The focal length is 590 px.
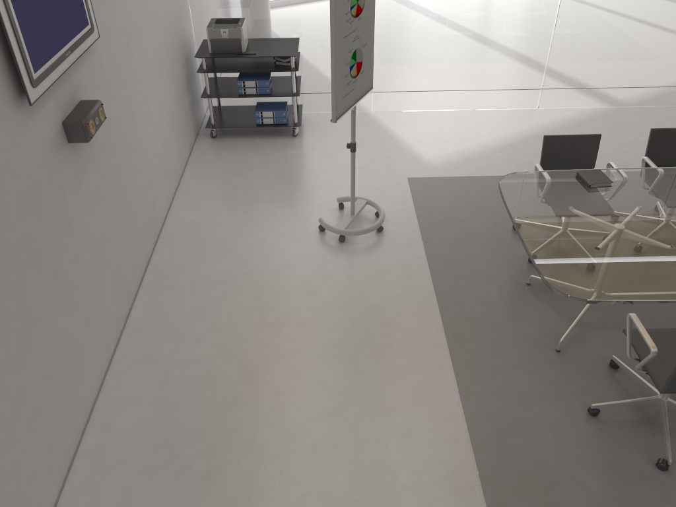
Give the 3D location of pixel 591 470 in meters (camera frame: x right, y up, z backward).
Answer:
(1.29, -1.10, -2.98)

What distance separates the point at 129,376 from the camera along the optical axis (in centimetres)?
351

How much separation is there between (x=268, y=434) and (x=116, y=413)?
881 mm

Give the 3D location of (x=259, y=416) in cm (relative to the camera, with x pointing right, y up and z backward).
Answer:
(-44, -91, -327)

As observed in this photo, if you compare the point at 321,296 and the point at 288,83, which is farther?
the point at 288,83

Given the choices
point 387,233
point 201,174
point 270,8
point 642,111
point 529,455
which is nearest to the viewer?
point 529,455

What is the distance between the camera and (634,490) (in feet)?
9.48

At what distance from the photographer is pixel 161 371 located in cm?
354

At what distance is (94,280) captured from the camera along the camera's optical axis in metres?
3.39

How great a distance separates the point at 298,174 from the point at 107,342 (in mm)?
2511

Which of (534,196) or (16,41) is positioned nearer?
(16,41)

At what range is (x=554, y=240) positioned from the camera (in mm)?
3348

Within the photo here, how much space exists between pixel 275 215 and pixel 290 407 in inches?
79.0

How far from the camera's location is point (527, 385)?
11.2 feet

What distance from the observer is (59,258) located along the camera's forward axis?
2967 mm

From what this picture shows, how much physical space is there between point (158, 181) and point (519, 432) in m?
3.27

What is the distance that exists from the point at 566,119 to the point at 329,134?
2.60 metres

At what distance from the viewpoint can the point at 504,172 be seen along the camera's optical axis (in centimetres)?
546

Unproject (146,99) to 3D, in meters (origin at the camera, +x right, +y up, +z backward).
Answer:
(-1.46, 1.17, -4.45)

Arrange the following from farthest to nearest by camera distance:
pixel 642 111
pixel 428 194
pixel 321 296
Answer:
pixel 642 111 → pixel 428 194 → pixel 321 296

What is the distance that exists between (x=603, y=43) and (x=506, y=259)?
3.29 metres

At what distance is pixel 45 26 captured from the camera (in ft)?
9.05

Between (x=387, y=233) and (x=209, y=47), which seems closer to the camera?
(x=387, y=233)
